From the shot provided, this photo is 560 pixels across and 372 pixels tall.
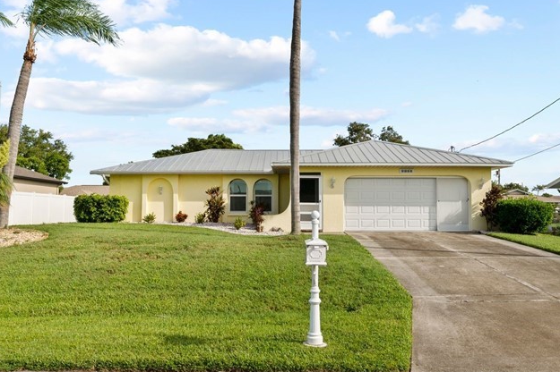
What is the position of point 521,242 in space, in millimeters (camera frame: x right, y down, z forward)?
(7040, 1666, 16164)

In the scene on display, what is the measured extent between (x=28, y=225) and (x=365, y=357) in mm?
12661

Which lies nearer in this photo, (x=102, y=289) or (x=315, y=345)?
(x=315, y=345)

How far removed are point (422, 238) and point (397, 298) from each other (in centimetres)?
875

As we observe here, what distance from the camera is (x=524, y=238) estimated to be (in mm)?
17121

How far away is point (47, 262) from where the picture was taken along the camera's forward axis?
11.5 metres

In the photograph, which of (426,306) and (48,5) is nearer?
(426,306)

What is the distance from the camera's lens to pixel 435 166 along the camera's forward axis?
2013 centimetres

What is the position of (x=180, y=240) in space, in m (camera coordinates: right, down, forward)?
(-2.46, 1.35, 13.91)

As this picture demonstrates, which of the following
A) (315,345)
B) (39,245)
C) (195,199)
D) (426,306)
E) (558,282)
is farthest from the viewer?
(195,199)

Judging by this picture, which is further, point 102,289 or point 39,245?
point 39,245

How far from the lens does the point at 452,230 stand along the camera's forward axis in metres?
20.3

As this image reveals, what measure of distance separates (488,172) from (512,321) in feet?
44.3

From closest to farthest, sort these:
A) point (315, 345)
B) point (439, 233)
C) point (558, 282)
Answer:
point (315, 345) < point (558, 282) < point (439, 233)

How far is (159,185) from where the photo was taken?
24.9 metres

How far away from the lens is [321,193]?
20.4 meters

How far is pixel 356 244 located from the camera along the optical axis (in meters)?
14.8

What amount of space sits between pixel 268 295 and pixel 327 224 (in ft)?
36.6

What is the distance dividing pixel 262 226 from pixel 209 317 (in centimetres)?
1254

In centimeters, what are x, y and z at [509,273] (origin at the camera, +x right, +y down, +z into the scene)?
(480, 183, 1158)

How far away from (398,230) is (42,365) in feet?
52.6

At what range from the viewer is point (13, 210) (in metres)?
22.0

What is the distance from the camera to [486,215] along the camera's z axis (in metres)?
20.3
